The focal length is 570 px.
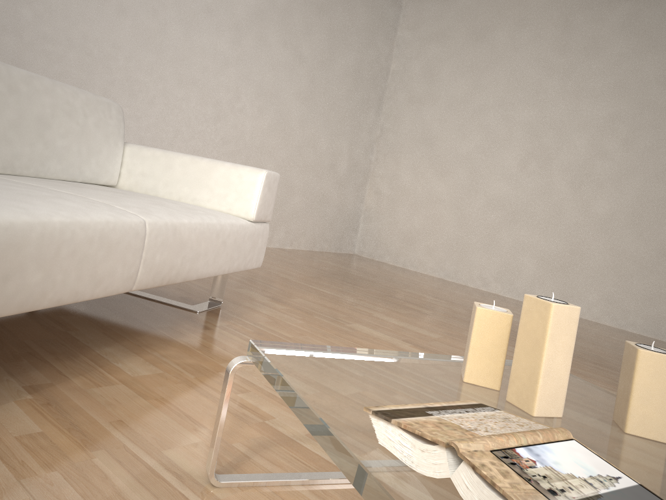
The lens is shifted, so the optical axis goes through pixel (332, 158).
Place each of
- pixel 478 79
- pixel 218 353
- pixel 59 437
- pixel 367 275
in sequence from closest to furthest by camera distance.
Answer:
pixel 59 437 → pixel 218 353 → pixel 367 275 → pixel 478 79

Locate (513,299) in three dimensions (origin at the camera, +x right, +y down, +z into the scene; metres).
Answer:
(1.45, 1.13, 4.58)

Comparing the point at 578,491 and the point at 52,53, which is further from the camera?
the point at 52,53

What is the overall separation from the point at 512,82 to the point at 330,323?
3255 millimetres

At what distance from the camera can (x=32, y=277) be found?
1.11 m

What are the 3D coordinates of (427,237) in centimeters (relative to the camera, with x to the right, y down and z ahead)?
(86, 72, 518)

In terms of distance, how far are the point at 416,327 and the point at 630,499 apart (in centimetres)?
216

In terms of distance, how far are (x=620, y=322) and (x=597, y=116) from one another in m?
1.54

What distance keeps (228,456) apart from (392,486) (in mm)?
621

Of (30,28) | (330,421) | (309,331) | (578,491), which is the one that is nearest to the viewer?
(578,491)

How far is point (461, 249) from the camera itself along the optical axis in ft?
16.3

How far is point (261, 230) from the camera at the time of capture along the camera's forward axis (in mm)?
2225

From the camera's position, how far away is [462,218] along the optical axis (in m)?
5.00

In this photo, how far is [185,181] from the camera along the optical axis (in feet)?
7.30

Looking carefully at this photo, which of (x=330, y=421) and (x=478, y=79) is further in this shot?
(x=478, y=79)

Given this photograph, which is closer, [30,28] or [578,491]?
[578,491]

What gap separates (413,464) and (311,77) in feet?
14.5

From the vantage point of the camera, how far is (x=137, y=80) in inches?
146

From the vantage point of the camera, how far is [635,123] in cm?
425

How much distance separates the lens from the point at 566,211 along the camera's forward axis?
4450 millimetres

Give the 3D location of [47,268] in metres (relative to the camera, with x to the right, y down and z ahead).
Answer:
(-0.57, 0.22, 1.14)

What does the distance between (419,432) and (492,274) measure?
434cm

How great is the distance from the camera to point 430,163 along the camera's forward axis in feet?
17.4
